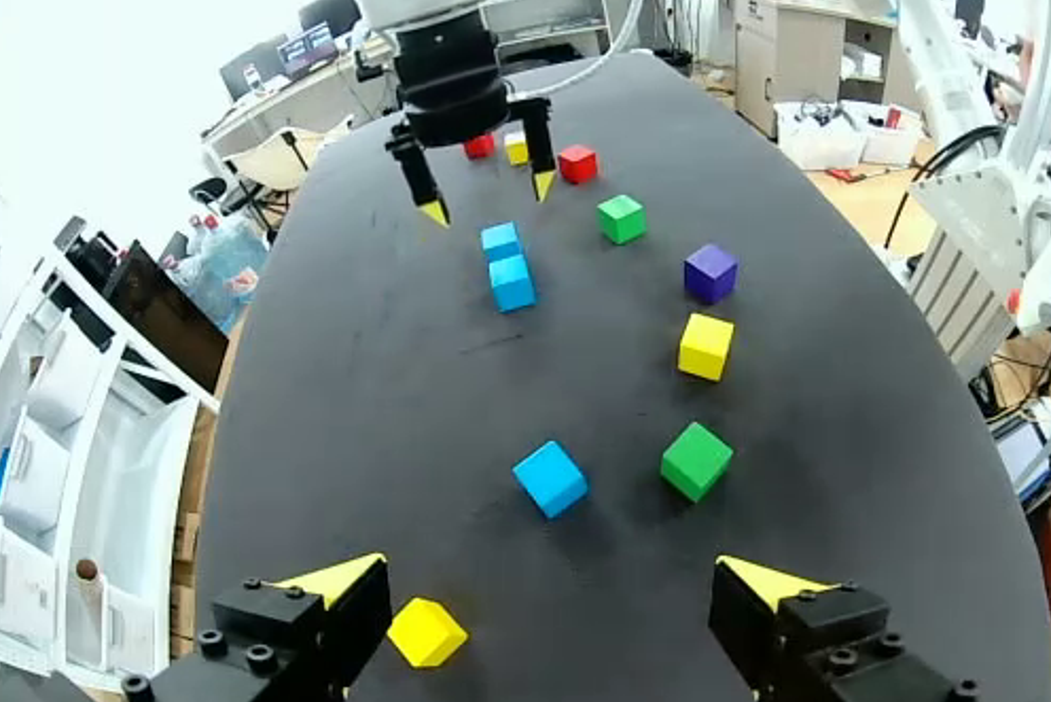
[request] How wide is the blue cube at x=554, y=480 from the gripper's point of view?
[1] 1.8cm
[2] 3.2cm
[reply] [2]
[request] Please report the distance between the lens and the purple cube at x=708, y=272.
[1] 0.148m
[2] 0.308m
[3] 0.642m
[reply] [2]
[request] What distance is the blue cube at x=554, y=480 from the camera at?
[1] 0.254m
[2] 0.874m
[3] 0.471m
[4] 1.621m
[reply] [1]
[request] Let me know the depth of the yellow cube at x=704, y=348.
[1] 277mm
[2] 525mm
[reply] [1]
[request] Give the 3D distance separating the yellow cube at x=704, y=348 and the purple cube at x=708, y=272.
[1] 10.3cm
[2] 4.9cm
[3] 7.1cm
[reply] [3]
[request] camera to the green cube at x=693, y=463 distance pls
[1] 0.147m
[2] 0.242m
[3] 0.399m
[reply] [2]
